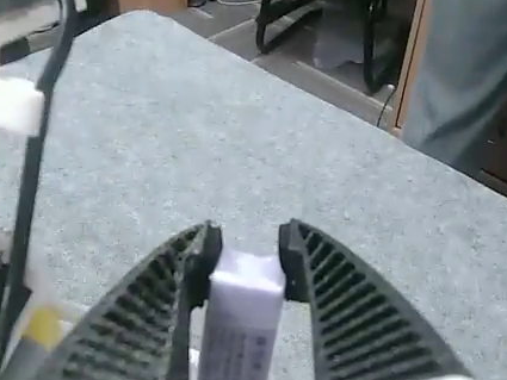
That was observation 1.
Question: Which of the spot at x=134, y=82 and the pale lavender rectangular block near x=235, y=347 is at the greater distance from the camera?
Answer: the spot at x=134, y=82

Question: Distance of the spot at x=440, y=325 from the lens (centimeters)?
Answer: about 39.0cm

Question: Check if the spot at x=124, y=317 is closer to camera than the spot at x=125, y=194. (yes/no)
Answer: yes

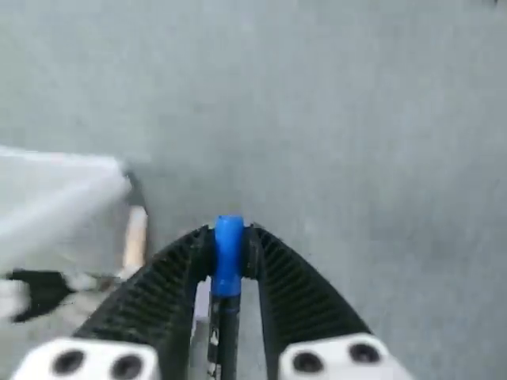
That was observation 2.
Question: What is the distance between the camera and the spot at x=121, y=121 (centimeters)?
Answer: about 29.3cm

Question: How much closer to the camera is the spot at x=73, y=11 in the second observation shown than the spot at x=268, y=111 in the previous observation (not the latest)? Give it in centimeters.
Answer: 25.9cm

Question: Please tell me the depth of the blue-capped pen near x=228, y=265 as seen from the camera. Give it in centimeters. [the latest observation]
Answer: about 13.2cm

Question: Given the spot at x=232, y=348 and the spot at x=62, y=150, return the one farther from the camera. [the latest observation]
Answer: the spot at x=62, y=150

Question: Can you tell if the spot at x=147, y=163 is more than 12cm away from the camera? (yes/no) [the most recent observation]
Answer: yes

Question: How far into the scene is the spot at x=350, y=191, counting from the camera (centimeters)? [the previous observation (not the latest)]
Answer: about 48.9cm

